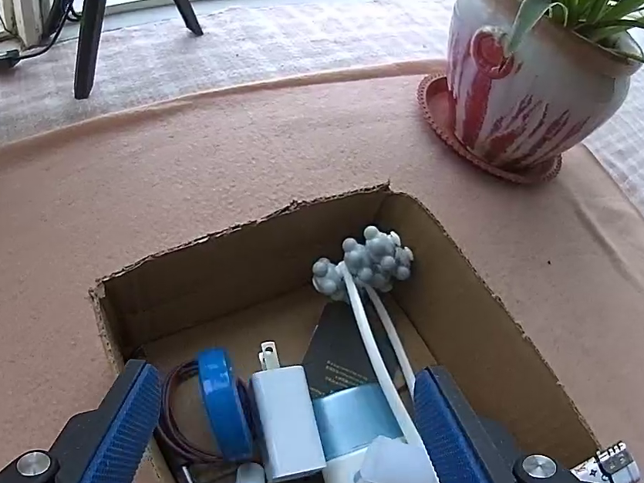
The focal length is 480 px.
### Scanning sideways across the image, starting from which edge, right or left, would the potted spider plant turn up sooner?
Right

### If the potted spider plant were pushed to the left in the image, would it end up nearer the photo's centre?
Yes

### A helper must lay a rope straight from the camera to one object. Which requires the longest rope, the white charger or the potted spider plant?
The potted spider plant

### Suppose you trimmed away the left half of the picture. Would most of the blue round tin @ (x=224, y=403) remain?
No

